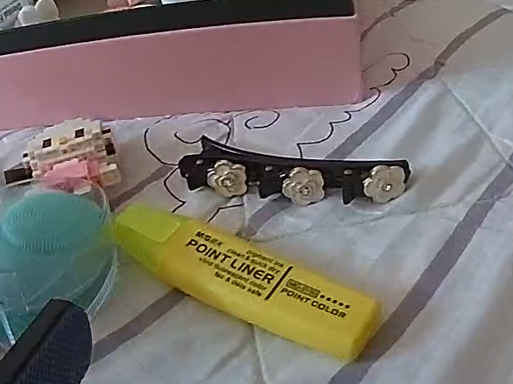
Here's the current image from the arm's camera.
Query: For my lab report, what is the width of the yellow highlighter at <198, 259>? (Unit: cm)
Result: 2.3 cm
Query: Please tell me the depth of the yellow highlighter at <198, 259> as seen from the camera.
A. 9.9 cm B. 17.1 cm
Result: B. 17.1 cm
